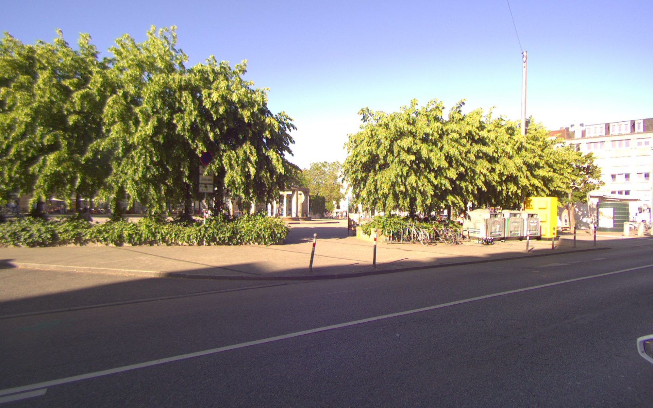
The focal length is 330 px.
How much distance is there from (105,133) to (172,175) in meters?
2.59

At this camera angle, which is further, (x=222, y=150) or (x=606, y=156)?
(x=606, y=156)

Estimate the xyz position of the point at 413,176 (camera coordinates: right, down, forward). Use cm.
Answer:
(380, -129, 1511)

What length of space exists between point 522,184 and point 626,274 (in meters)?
11.9

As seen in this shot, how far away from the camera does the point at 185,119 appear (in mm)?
12020

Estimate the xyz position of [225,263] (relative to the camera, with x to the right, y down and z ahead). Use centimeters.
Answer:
(-281, 150, 911)

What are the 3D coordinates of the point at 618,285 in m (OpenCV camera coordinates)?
(5.98, 1.56, 6.90)

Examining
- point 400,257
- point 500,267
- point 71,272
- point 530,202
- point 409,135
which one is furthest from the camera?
point 530,202

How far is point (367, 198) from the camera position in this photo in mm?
16425

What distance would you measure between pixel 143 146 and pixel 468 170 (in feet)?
48.2

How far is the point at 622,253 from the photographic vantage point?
42.4ft

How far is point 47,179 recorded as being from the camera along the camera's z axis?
11.6m

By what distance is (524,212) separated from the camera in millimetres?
18524

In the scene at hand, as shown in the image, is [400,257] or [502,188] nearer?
[400,257]

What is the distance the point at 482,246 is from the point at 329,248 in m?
6.76

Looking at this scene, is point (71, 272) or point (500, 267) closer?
point (71, 272)

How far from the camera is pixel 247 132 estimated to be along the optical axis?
13495 mm

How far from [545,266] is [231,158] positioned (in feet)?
36.0

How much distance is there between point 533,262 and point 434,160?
21.0ft

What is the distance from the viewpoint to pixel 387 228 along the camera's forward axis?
1586 centimetres

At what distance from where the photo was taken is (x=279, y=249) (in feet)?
39.5

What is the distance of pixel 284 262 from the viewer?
958 cm

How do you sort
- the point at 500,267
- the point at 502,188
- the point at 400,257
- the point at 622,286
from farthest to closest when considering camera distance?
the point at 502,188
the point at 400,257
the point at 500,267
the point at 622,286
